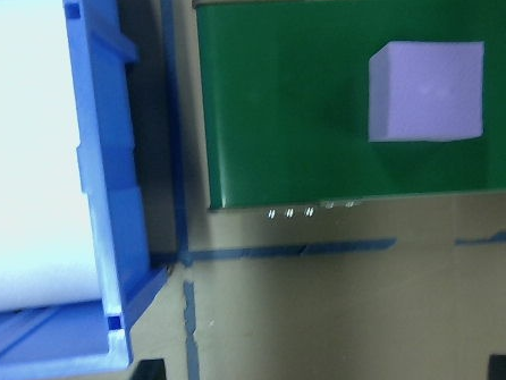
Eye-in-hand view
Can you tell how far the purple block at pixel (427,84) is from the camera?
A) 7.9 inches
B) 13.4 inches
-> B
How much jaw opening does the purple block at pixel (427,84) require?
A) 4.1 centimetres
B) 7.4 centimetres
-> B
